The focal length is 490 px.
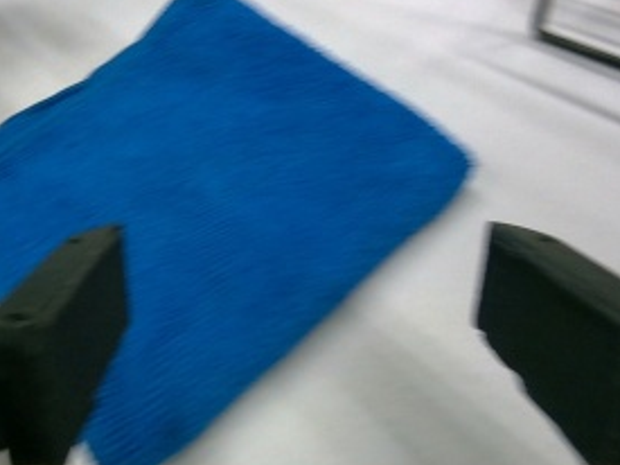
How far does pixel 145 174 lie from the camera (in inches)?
7.10

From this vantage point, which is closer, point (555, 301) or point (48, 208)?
point (555, 301)

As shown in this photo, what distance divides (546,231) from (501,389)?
0.056 m

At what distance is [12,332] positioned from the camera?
5.9 cm

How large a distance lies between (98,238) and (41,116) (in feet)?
0.496

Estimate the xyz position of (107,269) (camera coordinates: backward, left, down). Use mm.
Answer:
(-81, 35, 6)

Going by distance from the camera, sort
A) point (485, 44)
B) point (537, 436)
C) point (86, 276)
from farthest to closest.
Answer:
point (485, 44), point (537, 436), point (86, 276)

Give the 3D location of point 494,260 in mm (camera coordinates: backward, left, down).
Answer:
(-92, -33, 5)

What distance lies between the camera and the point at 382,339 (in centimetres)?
15.3

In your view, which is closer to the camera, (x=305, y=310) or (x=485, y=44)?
(x=305, y=310)

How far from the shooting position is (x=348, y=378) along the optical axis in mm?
147

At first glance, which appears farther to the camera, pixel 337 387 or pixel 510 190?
pixel 510 190

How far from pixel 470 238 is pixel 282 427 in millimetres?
86

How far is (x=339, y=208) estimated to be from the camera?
6.47 inches

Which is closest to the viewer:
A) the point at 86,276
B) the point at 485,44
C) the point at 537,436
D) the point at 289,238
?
the point at 86,276

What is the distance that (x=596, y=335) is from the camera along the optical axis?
71 mm

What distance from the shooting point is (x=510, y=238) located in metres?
0.090

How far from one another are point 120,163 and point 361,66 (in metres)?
0.114

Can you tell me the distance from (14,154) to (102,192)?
51 millimetres

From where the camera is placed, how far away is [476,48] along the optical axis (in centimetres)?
22.0

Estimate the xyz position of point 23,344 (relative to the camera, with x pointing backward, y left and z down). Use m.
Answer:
(-0.060, 0.037, 0.014)

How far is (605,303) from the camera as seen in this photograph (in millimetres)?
71

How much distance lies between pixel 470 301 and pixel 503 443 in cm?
4.1
